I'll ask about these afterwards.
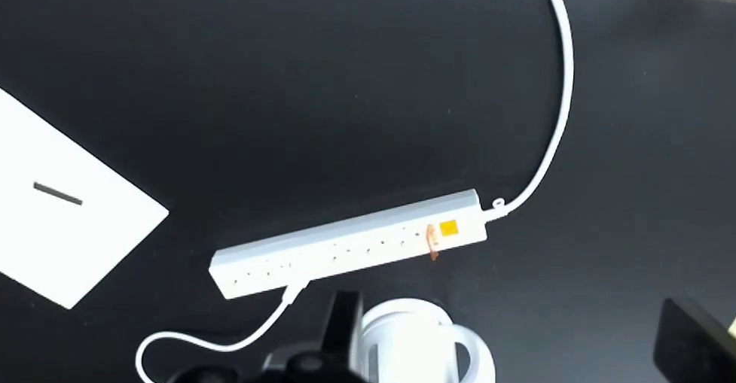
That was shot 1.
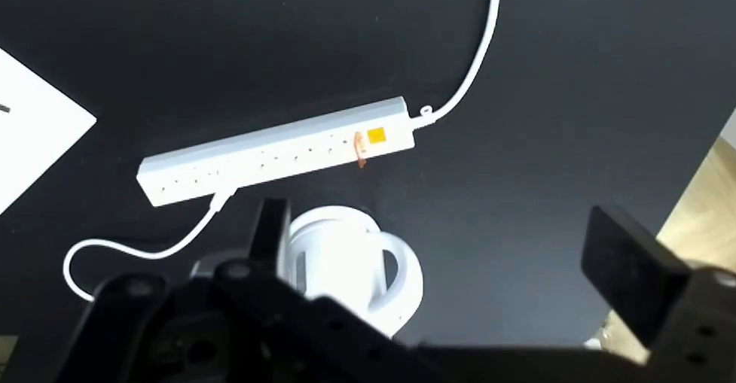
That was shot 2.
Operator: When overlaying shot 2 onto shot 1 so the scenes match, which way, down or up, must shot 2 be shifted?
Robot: down
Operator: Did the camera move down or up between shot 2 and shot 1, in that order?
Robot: up
